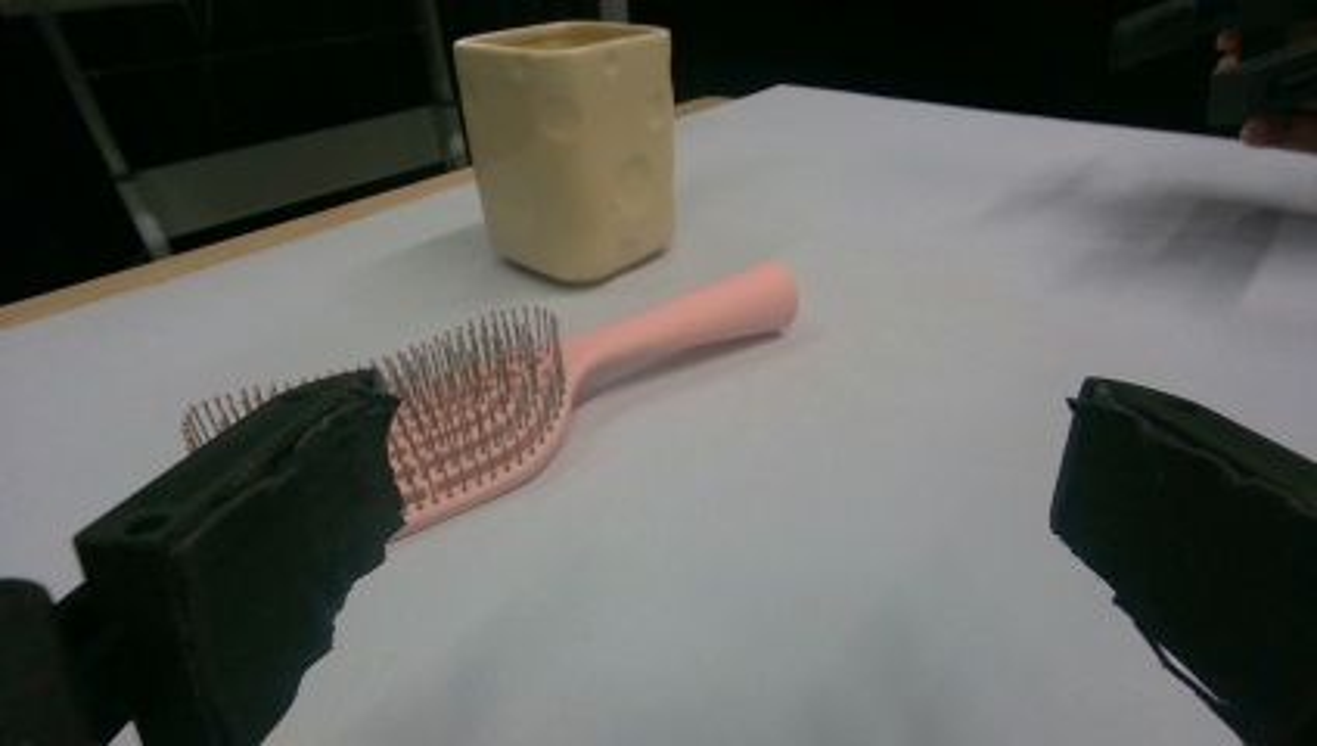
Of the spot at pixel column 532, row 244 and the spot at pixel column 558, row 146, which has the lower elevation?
It's the spot at pixel column 532, row 244.
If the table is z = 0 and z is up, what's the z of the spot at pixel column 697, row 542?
Its height is 0 inches.
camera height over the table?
The camera is at 6 inches.
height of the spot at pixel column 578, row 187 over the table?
Its height is 2 inches.
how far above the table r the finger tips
The drop is 3 inches.
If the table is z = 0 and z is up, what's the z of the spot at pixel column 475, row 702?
Its height is 0 inches.
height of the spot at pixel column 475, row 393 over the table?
Its height is 1 inch.
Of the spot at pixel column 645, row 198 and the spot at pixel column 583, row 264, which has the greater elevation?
It's the spot at pixel column 645, row 198.
